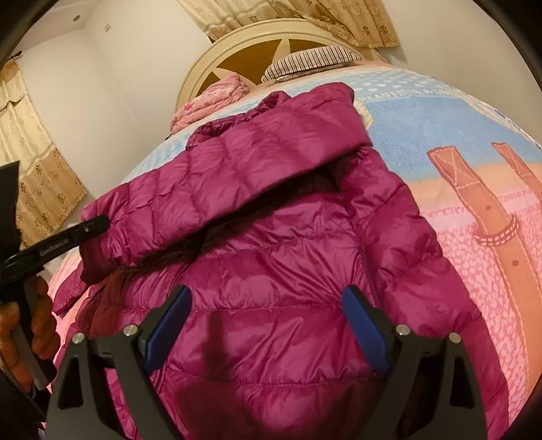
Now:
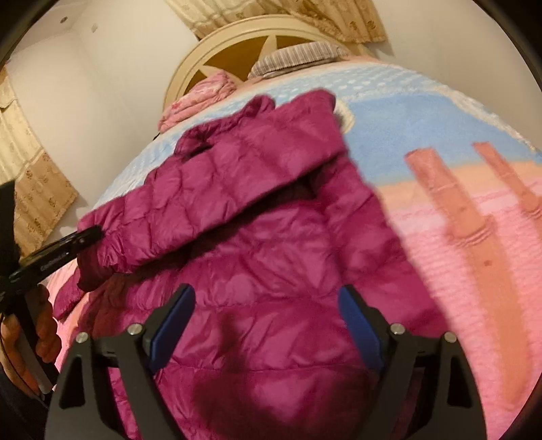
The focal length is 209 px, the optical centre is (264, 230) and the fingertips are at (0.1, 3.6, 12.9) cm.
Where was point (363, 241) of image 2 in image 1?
[394, 238]
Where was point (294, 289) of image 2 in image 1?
[320, 292]
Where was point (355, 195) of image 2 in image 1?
[381, 187]
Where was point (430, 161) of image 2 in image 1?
[452, 160]
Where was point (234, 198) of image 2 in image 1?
[247, 183]
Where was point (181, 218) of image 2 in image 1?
[187, 205]
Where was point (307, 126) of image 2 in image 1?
[327, 115]
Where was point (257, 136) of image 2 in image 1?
[273, 123]
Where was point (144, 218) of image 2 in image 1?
[148, 205]
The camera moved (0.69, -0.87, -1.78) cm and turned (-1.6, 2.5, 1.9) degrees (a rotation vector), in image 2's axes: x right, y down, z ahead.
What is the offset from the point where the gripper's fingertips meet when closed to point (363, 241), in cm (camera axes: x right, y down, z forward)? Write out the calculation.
Match in image 1: (394, 238)
Lens distortion: too large to triangulate
Depth ≈ 12.5 cm
Right of the camera ≈ 6.5 cm
Down from the camera ≈ 0.7 cm
From the fingertips = (right, down, depth) - fingertips = (6.5, 0.7, 12.5) - (0.1, 3.6, 12.9) = (6.4, -2.9, -0.4) cm
If I closed now, would that point be between the fingertips? no
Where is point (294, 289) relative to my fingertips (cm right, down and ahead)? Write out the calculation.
Match in image 1: (320, 292)
Lens distortion: small
Without the rotation = (320, 292) rotated by (1.6, -2.5, -1.9) degrees = (312, 283)
Parallax in x = 312 - 294 = 18 px
Pixels from centre = 312 - 264 = 48 px
Depth = (focal length · move right - pixels from centre · move ahead) / parallax = (209 · 0.69 - 48 · (-1.78)) / 18 = (144.21 - (-85.44)) / 18 = 229.65 / 18 = 12.8 cm
Right of the camera = (x - centre x) · depth / focal length = (294 - 264) · 12.8 / 209 = 1.8 cm
Down from the camera = (y - centre y) · depth / focal length = (289 - 230) · 12.8 / 209 = 3.6 cm
From the fingertips = (right, down, depth) - fingertips = (1.8, 3.6, 12.8) - (0.1, 3.6, 12.9) = (1.7, 0.0, -0.1) cm
If I closed now, would that point be between the fingertips? yes
